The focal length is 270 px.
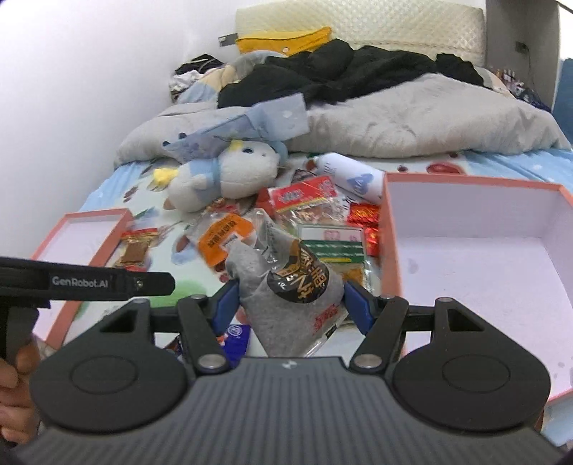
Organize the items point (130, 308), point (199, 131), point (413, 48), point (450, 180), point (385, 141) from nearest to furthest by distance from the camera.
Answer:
point (130, 308), point (450, 180), point (199, 131), point (385, 141), point (413, 48)

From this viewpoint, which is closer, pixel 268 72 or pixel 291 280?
pixel 291 280

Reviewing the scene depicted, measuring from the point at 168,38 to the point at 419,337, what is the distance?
7.130ft

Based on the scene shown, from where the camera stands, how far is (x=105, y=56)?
976mm

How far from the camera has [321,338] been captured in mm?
128

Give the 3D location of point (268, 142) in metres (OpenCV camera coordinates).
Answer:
(-0.045, -0.163, 0.527)

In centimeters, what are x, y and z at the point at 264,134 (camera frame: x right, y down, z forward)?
(-5.2, -17.2, 50.2)

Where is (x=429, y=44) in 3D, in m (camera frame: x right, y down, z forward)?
(0.938, -1.203, 1.323)

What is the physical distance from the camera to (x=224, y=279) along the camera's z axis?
0.383m

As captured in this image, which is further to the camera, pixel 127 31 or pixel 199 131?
pixel 127 31

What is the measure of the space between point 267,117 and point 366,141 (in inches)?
8.84

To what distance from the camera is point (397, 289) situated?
20.2 centimetres

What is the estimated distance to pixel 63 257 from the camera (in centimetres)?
46.4

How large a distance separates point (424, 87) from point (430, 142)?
0.925 feet

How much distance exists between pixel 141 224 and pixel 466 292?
61.5 cm

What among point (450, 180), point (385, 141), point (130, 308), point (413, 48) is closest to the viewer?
point (130, 308)

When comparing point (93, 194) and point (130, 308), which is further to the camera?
point (93, 194)

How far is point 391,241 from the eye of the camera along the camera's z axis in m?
0.254

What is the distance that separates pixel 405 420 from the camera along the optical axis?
36 millimetres

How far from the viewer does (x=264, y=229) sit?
159 mm

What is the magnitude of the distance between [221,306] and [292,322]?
0.134 feet

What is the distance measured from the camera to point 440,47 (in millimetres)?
1309

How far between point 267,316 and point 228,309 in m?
0.024
